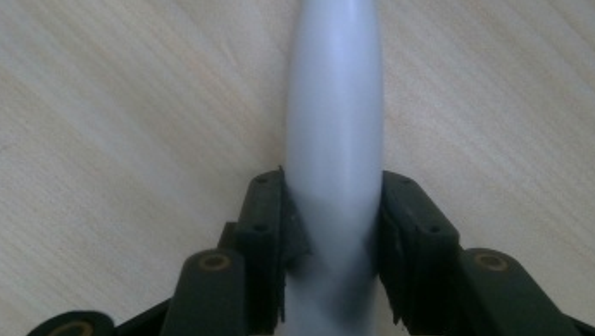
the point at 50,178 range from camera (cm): 11
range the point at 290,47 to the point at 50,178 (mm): 83
